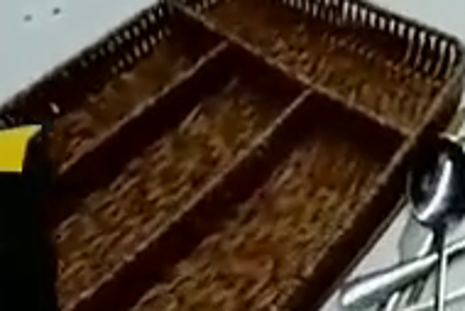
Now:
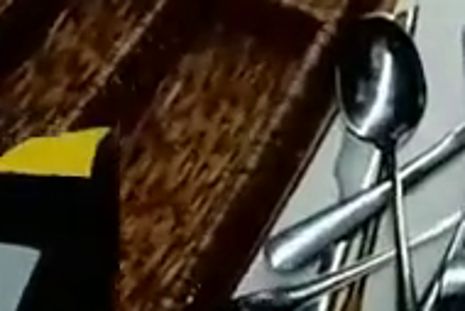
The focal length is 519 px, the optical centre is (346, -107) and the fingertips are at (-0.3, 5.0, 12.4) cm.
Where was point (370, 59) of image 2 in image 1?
[435, 167]
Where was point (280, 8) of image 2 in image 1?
[376, 124]
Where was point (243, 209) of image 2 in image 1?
[329, 262]
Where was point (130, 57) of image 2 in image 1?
[259, 148]
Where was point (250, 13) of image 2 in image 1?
[351, 125]
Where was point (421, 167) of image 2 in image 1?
[462, 246]
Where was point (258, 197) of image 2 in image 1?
[339, 255]
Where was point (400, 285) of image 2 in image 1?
out of view
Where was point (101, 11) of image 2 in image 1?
[230, 110]
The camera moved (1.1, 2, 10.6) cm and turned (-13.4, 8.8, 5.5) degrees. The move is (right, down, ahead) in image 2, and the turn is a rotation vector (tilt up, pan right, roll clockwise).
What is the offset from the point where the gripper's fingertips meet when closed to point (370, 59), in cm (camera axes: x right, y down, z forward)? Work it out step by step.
Match in image 1: (435, 167)
Lens distortion: too large to triangulate
Depth by eye ~ 25.7 cm
Right of the camera ~ 1.3 cm
Down from the camera ~ 8.5 cm
Offset = (right, down, depth) - fingertips = (1.3, 8.5, 25.7) - (-0.3, 5.0, 12.4) = (1.6, 3.5, 13.3) cm
Between the fingers? no
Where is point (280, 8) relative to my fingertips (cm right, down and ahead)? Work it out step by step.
Match in image 1: (376, 124)
Lens distortion: too large to triangulate
Depth by eye ~ 25.3 cm
Right of the camera = (x - centre x) * depth / focal length = (280 - 346) * 25.3 / 519 = -3.2 cm
Down from the camera = (y - centre y) * depth / focal length = (8 - (-107)) * 25.3 / 519 = 5.6 cm
Offset = (right, down, depth) - fingertips = (-3.2, 5.6, 25.3) - (-0.3, 5.0, 12.4) = (-2.9, 0.6, 12.9) cm
Between the fingers? no
